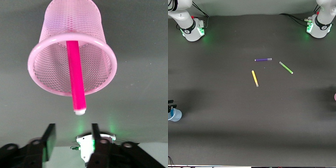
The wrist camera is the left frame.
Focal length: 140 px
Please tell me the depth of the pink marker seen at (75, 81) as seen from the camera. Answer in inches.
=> Estimated at 5.9 in.
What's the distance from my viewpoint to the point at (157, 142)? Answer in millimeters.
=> I'd say 820 mm.
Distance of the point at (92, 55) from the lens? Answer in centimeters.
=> It's about 19.9 cm away.
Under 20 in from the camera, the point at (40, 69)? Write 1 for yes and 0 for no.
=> 1
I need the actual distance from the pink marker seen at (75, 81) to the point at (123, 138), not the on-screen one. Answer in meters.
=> Looks like 0.666 m.
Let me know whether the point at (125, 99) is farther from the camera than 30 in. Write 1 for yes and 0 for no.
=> 0
